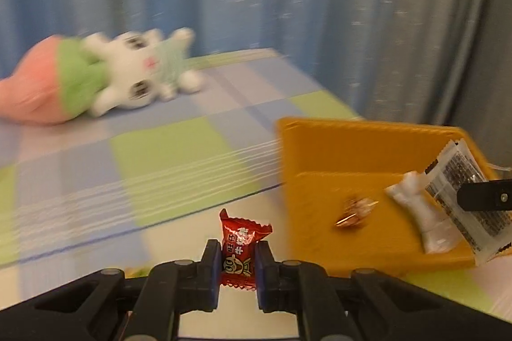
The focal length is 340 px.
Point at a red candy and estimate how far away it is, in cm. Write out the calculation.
Location: (241, 248)
Opposite edges: (226, 286), (246, 219)
Size in the image = √((246 − 226)² + (286 − 219)²) = 70 px
True size ≈ 3.3 cm
Depth = focal length × true size ÷ size in the image = 340 × 3.3 ÷ 70 = 16.0 cm
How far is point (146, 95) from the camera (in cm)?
50.9
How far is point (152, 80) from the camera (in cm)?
50.7
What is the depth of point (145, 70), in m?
0.49
